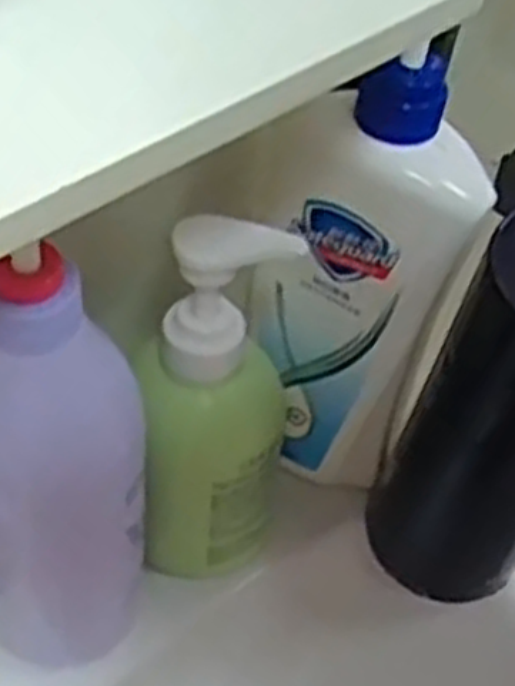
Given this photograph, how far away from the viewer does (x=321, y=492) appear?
1.902 ft

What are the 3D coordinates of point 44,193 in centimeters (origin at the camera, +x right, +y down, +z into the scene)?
(-5.2, -3.6, 26.3)

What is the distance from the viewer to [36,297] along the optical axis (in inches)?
13.83

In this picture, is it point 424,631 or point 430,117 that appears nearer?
point 430,117

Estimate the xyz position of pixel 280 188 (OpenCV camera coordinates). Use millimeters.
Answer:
(10, -67, 490)

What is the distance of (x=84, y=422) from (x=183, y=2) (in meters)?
0.15

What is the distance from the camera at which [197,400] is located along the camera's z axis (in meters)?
0.48

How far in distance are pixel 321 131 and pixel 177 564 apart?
0.22 meters

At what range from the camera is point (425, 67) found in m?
0.45

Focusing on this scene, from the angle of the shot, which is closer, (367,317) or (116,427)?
(116,427)

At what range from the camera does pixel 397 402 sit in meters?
0.54

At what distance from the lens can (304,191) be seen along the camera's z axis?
48.5cm

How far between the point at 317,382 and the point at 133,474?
0.513 ft

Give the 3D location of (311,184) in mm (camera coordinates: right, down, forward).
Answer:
(23, -68, 482)

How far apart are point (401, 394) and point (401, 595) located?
108 millimetres

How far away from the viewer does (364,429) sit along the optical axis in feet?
1.81

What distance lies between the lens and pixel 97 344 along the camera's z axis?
37.9cm

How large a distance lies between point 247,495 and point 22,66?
25.8 cm

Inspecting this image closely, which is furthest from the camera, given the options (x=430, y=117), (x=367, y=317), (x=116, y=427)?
(x=367, y=317)

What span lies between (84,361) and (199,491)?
14.0 cm

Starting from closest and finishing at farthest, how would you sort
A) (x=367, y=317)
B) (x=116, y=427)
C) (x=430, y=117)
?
(x=116, y=427), (x=430, y=117), (x=367, y=317)

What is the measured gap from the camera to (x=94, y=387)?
0.38 m

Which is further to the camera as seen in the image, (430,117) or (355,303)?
(355,303)
